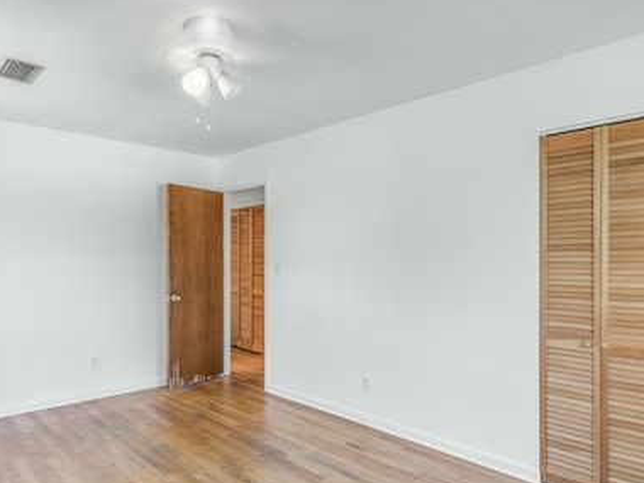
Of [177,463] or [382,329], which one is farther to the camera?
[382,329]

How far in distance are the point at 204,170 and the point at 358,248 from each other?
2359 mm

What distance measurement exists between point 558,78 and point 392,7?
1.20 metres

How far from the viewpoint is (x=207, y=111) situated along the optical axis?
361 cm

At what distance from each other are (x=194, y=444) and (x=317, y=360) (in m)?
1.36

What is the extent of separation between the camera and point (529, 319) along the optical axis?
2.81 meters

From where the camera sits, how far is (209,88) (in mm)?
2775

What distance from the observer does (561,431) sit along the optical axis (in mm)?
2641

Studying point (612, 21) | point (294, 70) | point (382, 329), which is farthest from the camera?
point (382, 329)

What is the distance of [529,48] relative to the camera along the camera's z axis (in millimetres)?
2669

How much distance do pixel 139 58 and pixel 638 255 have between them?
2.96 m

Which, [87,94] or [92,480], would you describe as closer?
[92,480]

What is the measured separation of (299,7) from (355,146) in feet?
5.71

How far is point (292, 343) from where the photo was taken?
4.32 meters

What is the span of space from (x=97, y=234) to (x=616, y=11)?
166 inches

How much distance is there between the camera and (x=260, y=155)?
4.76 metres

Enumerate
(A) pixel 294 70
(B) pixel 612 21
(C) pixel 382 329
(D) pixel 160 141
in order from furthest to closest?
(D) pixel 160 141
(C) pixel 382 329
(A) pixel 294 70
(B) pixel 612 21

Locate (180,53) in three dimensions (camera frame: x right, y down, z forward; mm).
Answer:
(-782, -1015, 2483)

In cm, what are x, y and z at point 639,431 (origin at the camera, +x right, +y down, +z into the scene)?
(165, 100, 243)

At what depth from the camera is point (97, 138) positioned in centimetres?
432

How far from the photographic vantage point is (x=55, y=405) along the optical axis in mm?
3841

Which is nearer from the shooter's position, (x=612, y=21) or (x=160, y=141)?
(x=612, y=21)

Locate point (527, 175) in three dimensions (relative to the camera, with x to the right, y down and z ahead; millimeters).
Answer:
(1238, -390, 2881)
